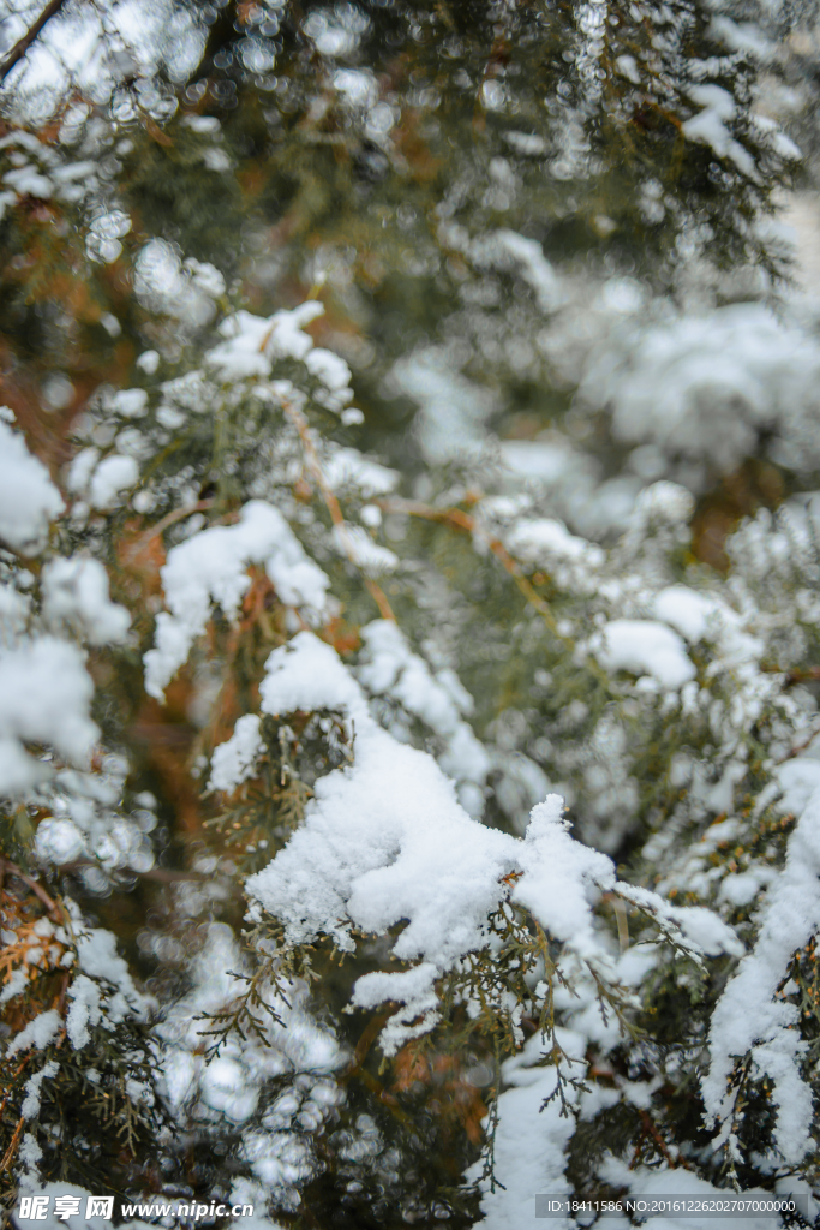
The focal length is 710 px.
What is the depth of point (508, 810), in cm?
36.0
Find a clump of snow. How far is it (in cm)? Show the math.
Pixel: (412, 854)
Edges: (261, 692), (608, 965)
Size in the image = √((608 - 261)² + (965 - 692)²) = 442 px
True size ≈ 14.3 cm
Depth = focal length · true size / size in the image = 710 · 14.3 / 442 = 23.0 cm
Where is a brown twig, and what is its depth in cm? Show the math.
Pixel: (334, 503)
Edges: (285, 400), (390, 619)
Size in the image = √((390 - 285)² + (619 - 400)²) = 243 px
True size ≈ 10.5 cm
Depth = focal length · true size / size in the image = 710 · 10.5 / 243 = 30.7 cm
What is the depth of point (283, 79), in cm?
34.8
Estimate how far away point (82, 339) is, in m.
0.40
